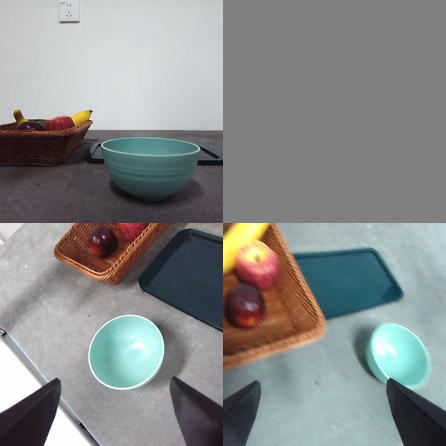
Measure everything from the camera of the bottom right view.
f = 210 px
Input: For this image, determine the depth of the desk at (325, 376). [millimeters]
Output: Estimated at 370 mm.
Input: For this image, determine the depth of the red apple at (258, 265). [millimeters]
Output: Estimated at 324 mm.
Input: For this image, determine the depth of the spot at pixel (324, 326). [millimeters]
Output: Estimated at 338 mm.
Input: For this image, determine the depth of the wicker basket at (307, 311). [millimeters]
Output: Estimated at 353 mm.
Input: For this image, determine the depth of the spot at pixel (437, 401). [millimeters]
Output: Estimated at 444 mm.
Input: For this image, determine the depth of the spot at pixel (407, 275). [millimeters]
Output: Estimated at 591 mm.
